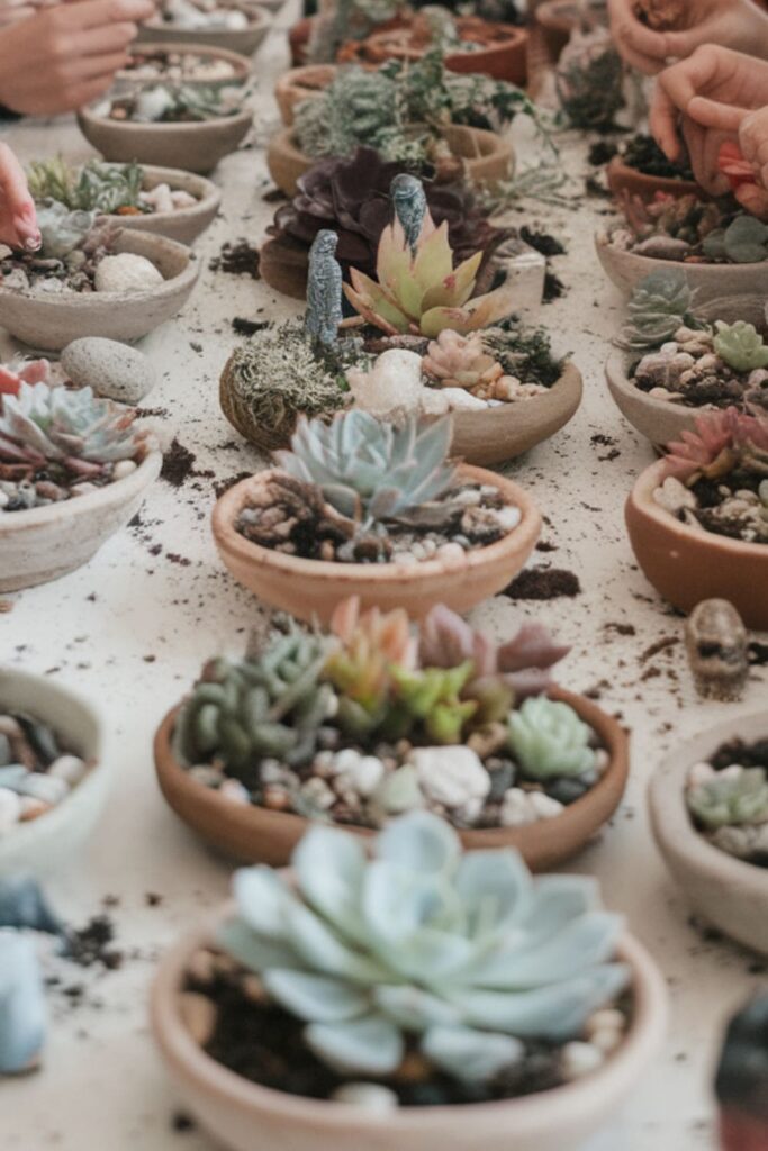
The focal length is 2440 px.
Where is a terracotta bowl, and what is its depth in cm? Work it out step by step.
Location: (468, 428)
Edge pixels: (229, 422), (575, 411)
Apparent size = √((575 - 229)² + (422 - 411)²) = 346 px
Physical size ≈ 20.9 cm
Distance = focal length × physical size / apparent size = 2440 × 20.9 / 346 = 147.4 cm
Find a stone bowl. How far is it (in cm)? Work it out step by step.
Location: (376, 579)
Edge pixels: (231, 570), (530, 554)
Apparent size = √((530 - 231)² + (570 - 554)²) = 299 px
Physical size ≈ 15.7 cm
Distance = focal length × physical size / apparent size = 2440 × 15.7 / 299 = 128.1 cm
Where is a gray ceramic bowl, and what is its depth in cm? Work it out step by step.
Location: (164, 141)
Edge pixels: (84, 136), (241, 141)
Apparent size = √((241 - 84)² + (141 - 136)²) = 157 px
Physical size ≈ 12.9 cm
Distance = focal length × physical size / apparent size = 2440 × 12.9 / 157 = 200.5 cm
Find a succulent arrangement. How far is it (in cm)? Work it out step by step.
Location: (397, 961)
Edge pixels: (190, 964), (625, 978)
Apparent size = √((625 - 190)² + (978 - 964)²) = 435 px
Physical size ≈ 17.6 cm
Distance = focal length × physical size / apparent size = 2440 × 17.6 / 435 = 98.7 cm
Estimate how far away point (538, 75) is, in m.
2.488
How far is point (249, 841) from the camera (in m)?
1.113
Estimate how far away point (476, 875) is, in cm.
101.4
